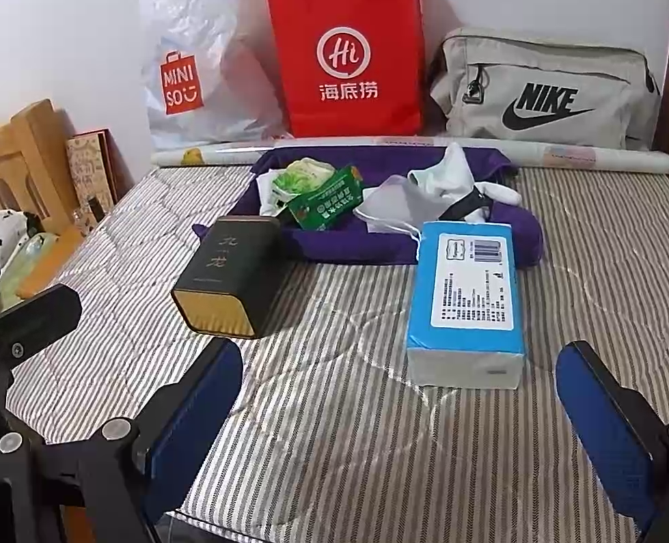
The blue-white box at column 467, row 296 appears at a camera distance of 32.6 cm.
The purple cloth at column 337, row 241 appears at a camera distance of 44.8 cm.
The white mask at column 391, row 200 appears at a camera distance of 48.1 cm.
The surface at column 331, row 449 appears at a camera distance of 31.3 cm.
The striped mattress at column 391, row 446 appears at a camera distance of 30.7 cm.
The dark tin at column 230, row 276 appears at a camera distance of 38.4 cm.
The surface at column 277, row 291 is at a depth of 45.2 cm.
